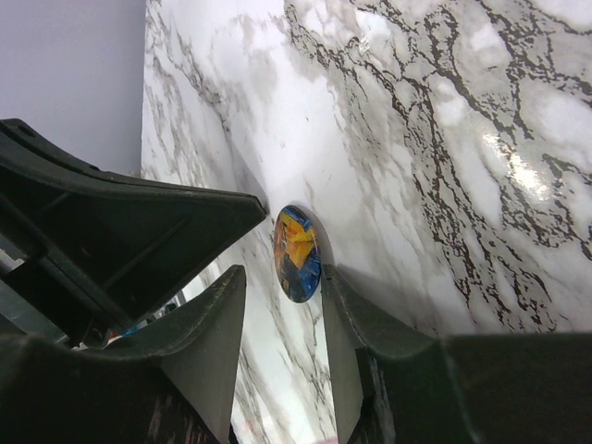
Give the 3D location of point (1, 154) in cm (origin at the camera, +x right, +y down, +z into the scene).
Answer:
(-10.8, -2.6, 13.1)

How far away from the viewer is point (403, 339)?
0.073m

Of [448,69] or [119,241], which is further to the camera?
[119,241]

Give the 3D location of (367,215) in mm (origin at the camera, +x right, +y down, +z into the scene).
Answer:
(24, -3, 127)

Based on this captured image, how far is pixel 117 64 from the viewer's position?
0.365 metres

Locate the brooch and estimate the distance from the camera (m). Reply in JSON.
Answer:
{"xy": [298, 252], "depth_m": 0.158}

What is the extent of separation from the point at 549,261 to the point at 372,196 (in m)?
0.056

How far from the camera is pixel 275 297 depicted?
0.655 ft

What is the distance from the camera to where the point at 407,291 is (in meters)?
0.118

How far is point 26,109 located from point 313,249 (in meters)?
0.375

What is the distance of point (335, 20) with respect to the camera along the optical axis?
4.84 inches

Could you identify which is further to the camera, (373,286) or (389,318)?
(373,286)

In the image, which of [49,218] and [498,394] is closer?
[498,394]

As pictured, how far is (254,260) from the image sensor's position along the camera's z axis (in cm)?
21.3

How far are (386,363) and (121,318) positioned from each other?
0.146m

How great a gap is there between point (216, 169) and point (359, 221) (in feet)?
0.439

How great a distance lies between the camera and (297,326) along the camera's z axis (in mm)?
185

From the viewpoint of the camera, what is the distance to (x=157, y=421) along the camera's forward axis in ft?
0.200
